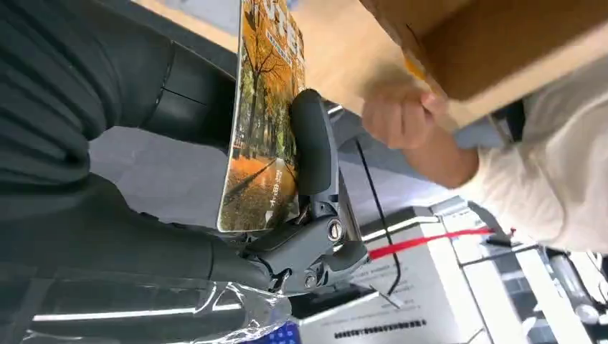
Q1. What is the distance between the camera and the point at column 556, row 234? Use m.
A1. Approx. 0.641 m.

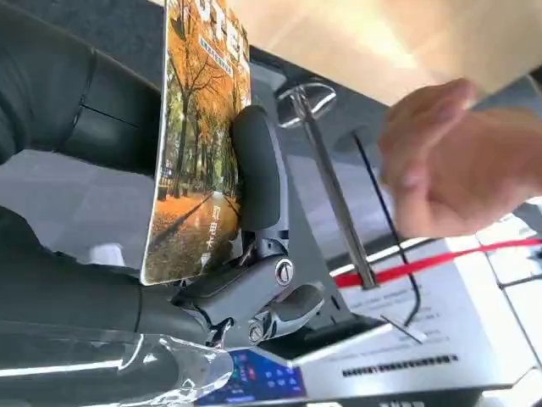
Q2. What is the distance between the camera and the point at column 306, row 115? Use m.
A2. Approx. 1.668 m.

